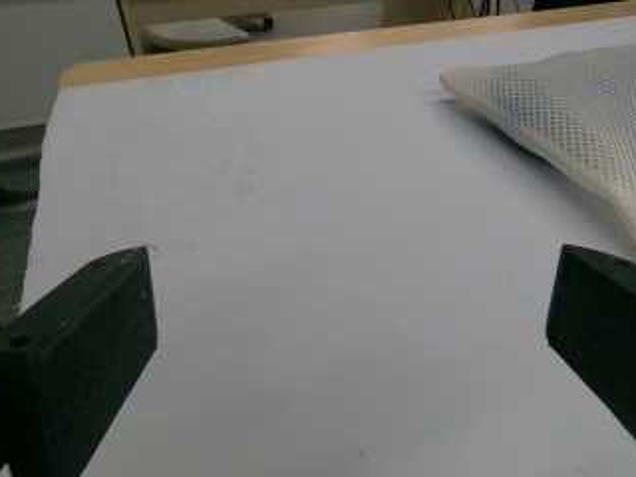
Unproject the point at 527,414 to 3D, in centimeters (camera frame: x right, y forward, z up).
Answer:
(8.3, 17.2, -6.9)

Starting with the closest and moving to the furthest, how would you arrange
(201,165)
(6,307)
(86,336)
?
(86,336), (201,165), (6,307)

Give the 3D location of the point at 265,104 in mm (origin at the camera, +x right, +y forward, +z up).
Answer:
(-42, 344, 107)

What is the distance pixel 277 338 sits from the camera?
0.192 m

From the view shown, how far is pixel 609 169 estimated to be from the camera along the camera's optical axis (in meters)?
0.243

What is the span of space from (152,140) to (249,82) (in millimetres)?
110

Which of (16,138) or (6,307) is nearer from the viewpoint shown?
(6,307)

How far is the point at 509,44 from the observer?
0.441 metres

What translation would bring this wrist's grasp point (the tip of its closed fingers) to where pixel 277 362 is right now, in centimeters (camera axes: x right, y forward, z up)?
(-2.3, 7.0, -4.6)

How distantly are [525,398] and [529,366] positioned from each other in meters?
0.016

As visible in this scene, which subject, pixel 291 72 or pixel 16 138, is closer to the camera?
pixel 291 72

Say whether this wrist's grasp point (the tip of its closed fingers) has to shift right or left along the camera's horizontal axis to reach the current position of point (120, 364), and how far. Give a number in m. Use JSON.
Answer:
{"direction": "left", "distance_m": 0.043}

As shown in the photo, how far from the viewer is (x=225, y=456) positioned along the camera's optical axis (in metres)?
0.156

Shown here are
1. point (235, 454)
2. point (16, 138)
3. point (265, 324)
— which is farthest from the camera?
point (16, 138)

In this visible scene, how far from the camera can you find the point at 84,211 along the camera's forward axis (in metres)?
0.248

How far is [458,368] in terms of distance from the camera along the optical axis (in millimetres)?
184

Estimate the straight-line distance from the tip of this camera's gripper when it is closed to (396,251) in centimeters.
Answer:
12.4

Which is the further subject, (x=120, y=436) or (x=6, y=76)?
(x=6, y=76)

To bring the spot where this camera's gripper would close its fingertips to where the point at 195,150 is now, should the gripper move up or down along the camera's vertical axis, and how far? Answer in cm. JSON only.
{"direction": "up", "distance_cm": 6.9}

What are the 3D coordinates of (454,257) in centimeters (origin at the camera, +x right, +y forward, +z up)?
(7.2, 23.0, -1.0)

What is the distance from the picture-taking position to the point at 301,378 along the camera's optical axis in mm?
179

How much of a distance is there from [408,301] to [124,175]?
0.193m

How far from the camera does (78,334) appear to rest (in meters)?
0.066

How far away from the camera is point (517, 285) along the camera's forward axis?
0.219 meters

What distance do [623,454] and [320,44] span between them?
40.4cm

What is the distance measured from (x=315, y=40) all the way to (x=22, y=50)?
1.303 meters

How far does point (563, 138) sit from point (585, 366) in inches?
8.66
